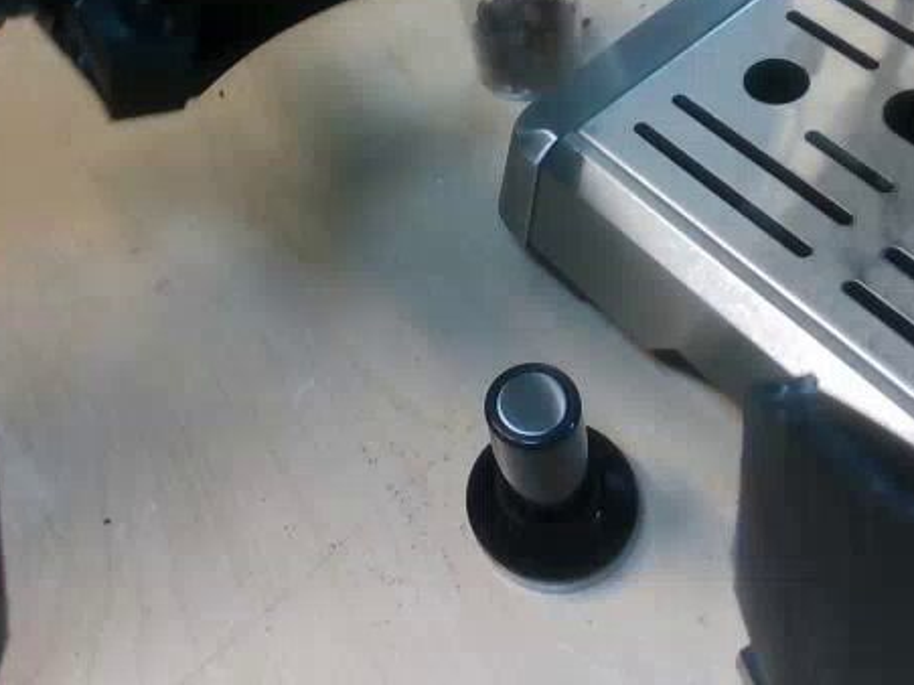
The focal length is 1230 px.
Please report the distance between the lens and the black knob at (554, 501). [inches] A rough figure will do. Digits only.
14

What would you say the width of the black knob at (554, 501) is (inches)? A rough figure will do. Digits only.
2

